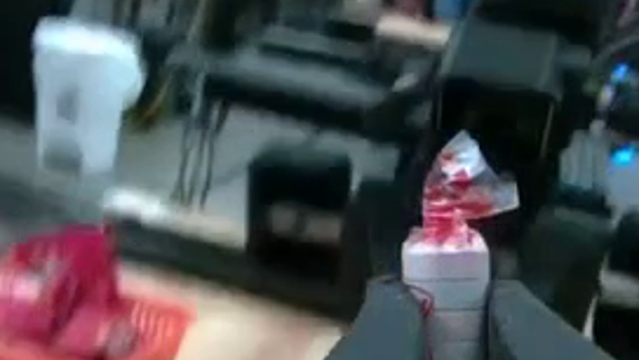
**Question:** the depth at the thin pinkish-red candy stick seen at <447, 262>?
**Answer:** Maybe 10.3 cm.

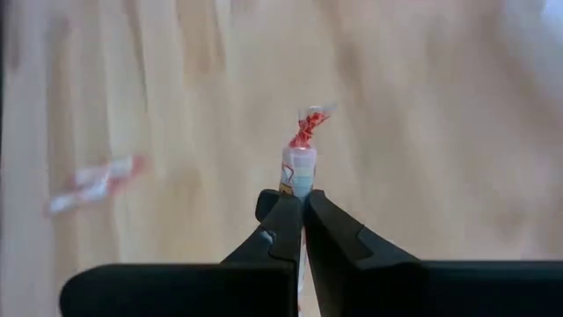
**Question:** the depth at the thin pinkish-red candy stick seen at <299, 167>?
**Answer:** Maybe 9.9 cm.

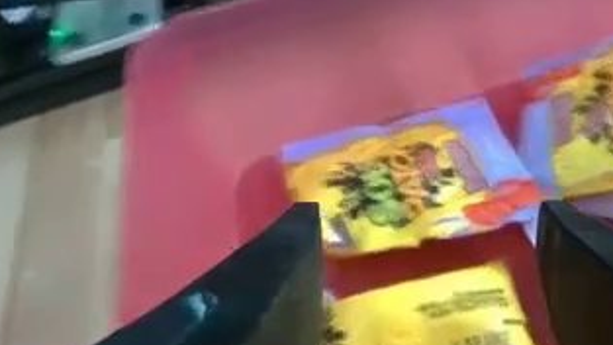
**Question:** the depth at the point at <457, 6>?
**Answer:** Maybe 22.7 cm.

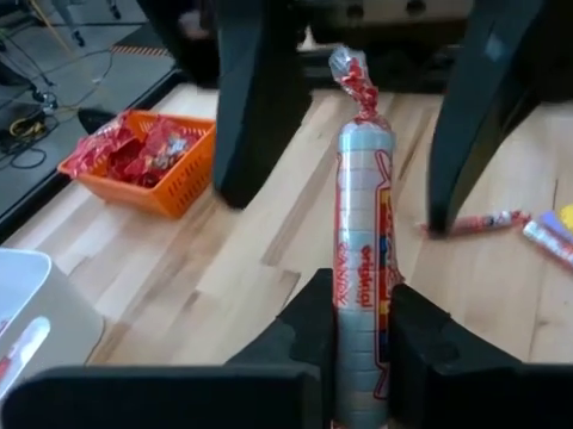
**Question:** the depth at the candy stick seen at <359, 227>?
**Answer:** Maybe 8.3 cm.

